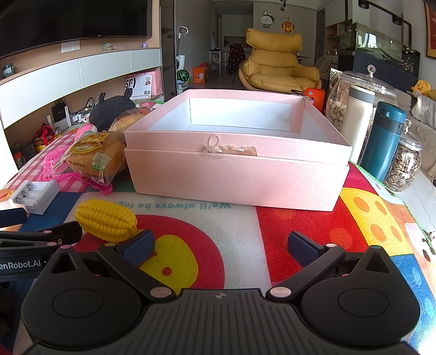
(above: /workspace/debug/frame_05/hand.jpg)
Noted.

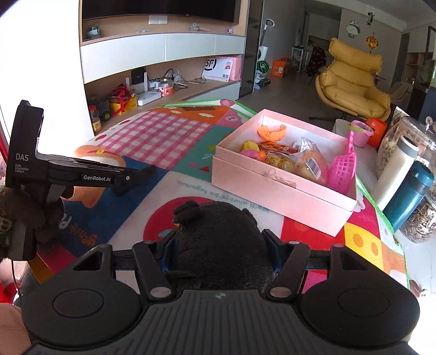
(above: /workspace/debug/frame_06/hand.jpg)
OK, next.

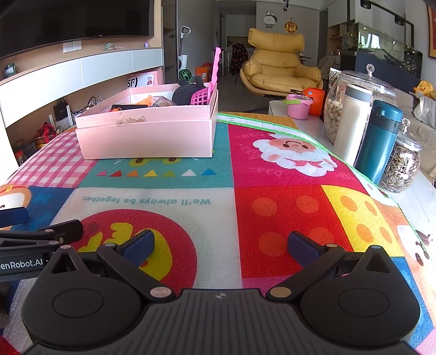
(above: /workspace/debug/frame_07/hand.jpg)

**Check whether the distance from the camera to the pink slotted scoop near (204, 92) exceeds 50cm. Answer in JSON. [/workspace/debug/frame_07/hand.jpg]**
{"value": false}

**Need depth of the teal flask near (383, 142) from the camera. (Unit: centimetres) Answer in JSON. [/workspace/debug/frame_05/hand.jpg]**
{"value_cm": 27.6}

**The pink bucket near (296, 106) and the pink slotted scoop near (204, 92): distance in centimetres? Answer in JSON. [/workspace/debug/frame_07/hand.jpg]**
{"value_cm": 61.8}

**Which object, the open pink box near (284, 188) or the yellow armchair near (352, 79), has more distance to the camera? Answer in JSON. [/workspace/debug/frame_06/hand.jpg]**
{"value": "yellow armchair"}

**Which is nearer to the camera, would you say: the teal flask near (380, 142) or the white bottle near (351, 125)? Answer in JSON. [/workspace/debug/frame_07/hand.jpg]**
{"value": "teal flask"}

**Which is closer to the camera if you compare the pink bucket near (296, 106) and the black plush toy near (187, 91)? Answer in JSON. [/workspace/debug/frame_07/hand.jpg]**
{"value": "black plush toy"}

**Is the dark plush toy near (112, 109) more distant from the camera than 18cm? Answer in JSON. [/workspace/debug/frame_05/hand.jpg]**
{"value": true}

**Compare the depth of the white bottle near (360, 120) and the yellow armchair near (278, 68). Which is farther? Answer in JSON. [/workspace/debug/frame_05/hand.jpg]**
{"value": "yellow armchair"}

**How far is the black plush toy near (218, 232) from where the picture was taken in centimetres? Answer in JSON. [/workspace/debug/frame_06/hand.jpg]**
{"value_cm": 10.1}

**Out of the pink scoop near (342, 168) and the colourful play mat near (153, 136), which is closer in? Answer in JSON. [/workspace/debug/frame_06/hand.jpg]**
{"value": "pink scoop"}

